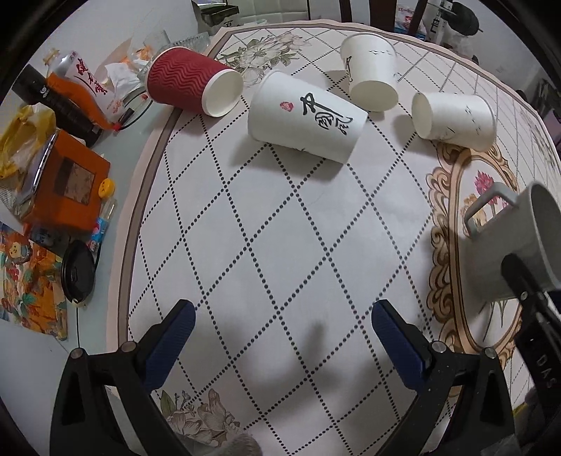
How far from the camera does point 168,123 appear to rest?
9.27 inches

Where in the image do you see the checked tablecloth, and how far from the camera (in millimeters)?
(281, 228), 185 millimeters

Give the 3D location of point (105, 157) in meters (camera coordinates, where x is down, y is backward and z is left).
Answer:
(-0.137, -0.255, 0.300)

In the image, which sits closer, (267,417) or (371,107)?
(267,417)

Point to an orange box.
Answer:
(67, 182)

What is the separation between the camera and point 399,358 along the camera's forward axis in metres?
0.073

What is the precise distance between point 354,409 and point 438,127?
0.918 ft

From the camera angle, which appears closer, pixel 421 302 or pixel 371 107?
pixel 421 302

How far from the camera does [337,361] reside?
15.4cm

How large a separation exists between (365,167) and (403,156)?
0.048 metres

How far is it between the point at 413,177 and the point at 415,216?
0.042 meters

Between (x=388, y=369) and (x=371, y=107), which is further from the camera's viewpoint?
(x=371, y=107)

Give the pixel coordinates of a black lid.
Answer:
(77,272)

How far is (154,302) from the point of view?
0.609 ft

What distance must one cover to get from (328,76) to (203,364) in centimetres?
36.1

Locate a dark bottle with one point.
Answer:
(60, 105)

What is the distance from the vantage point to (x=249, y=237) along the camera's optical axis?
18.7 cm

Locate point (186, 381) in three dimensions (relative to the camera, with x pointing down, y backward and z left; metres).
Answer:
(0.144, -0.164, 0.094)

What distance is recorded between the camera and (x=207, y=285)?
0.182 metres

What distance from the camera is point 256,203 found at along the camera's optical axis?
19.2 cm

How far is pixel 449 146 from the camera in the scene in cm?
18.0
